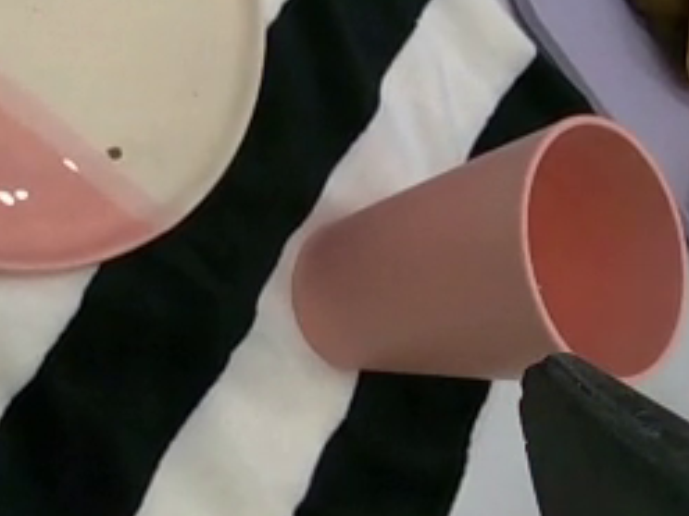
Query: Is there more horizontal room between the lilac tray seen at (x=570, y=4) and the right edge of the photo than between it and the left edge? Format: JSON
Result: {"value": "no"}
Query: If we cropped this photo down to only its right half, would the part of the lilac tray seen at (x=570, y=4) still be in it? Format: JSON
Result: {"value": "yes"}
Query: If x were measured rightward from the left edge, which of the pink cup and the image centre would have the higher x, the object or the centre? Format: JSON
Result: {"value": "the object"}
